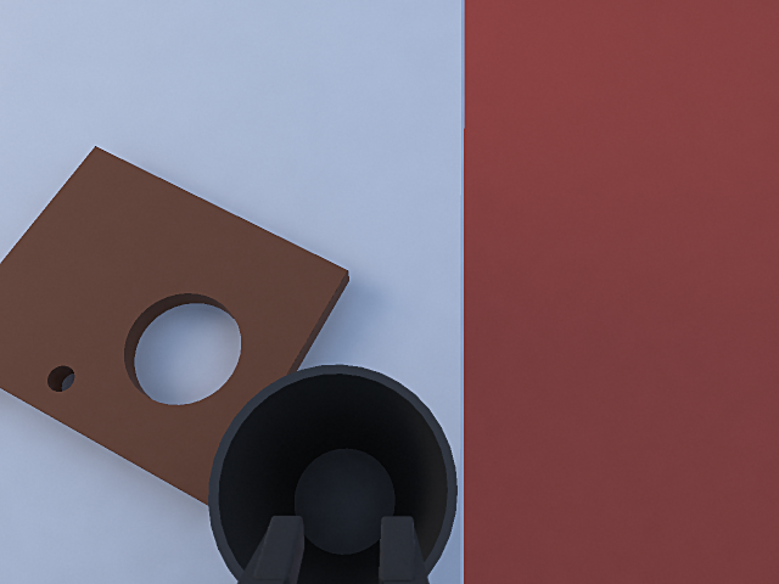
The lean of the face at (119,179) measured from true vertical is 90 degrees.
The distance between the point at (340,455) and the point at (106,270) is 6 inches.
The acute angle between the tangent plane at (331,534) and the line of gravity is 90 degrees.
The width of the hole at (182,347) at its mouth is 2 inches.
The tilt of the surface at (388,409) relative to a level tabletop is 84 degrees.
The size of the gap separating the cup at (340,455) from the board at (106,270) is 1 inch.
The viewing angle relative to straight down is 21 degrees.
